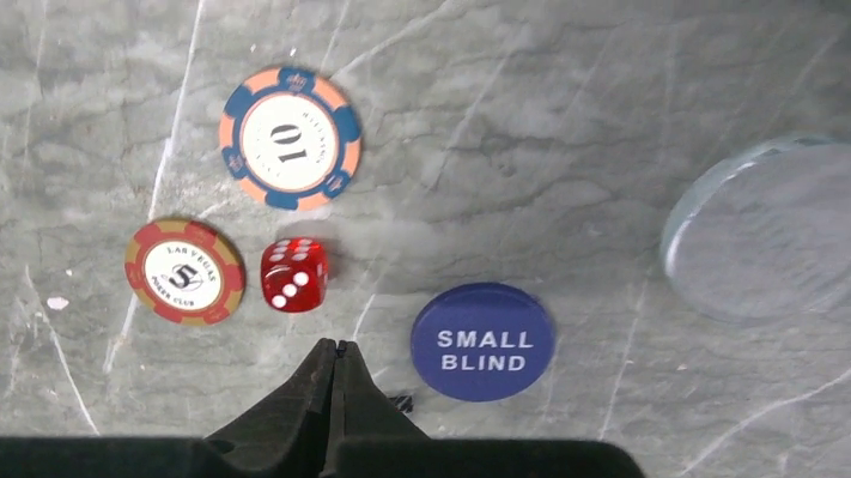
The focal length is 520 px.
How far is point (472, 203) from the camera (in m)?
0.15
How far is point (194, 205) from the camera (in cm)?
16.2
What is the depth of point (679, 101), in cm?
13.4
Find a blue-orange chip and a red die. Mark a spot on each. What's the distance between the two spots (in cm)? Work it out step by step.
Blue-orange chip: pixel (289, 122), depth ≈ 14.3 cm
Red die: pixel (296, 268), depth ≈ 15.1 cm
Gap across the image ≈ 4.0 cm
Depth gap = 15.1 − 14.3 = 0.8 cm
Distance = √(gap across the image² + depth gap²) = √(4.0² + 0.8²) = 4.1 cm
